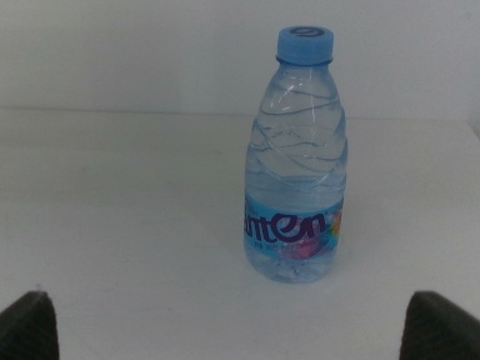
For the fingertips to meet the blue cap, what sideways, vertical and forward/back shift is required? Tell me briefly.
Answer: 51 millimetres right, 40 millimetres up and 221 millimetres forward, relative to the hand.
Looking at the image, how far left or right of the fingertips is the bottle at x=295, y=176? Tell me briefly.
Answer: 52 millimetres right or so.
